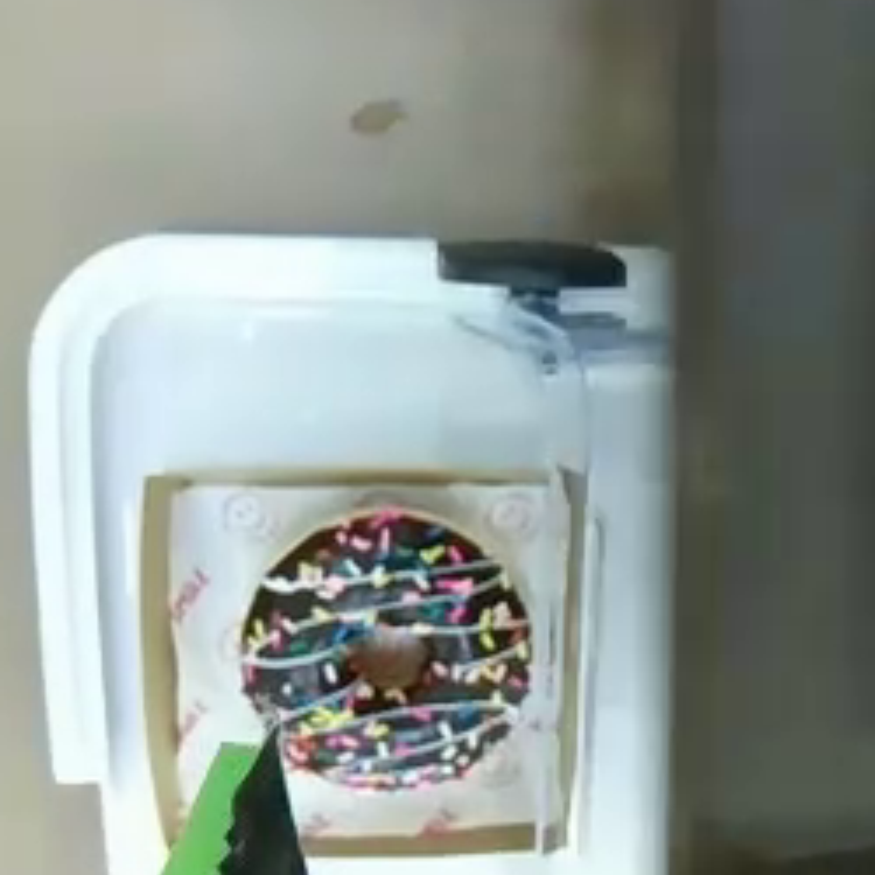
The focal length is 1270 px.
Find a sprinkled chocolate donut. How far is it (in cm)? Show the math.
Location: (390, 638)
Endpoints: (246, 651), (530, 651)
Size in pixels = 530 − 246 = 284 px
Actual size ≈ 9.0 cm
Depth = focal length × actual size ÷ size in pixels = 1270 × 9.0 ÷ 284 = 40.2 cm
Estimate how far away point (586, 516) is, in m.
0.40
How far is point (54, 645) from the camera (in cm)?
37.6
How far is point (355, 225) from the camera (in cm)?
40.3
